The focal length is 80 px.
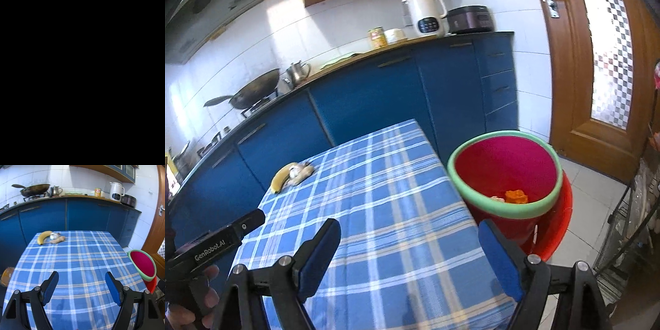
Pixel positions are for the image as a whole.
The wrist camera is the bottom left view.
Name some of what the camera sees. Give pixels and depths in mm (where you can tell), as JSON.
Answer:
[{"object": "blue plaid tablecloth", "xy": [82, 259], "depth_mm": 330}, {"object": "wok", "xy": [33, 190]}, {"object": "yellow banana", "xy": [43, 238], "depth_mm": 427}, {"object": "brown bag", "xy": [5, 276]}]

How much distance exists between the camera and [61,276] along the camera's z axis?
253 millimetres

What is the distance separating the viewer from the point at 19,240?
50.2 cm

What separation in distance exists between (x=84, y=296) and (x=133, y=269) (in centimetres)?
24.9

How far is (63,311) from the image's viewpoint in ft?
0.51

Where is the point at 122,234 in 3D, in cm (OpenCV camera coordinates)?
(61.9, -21.2, 110.1)

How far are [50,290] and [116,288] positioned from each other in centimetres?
7.6

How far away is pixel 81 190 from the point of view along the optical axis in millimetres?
931

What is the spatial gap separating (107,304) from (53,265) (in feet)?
0.78

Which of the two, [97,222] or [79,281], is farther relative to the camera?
[97,222]

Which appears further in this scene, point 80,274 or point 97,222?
point 97,222

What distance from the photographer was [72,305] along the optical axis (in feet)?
0.57

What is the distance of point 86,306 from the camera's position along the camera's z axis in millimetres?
173

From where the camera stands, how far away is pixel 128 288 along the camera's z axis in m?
0.07

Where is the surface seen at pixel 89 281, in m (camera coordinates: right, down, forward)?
(0.024, 0.113, 0.246)

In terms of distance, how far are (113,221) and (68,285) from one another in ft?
2.92

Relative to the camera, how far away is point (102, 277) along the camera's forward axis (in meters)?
0.26

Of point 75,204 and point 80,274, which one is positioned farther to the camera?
point 75,204
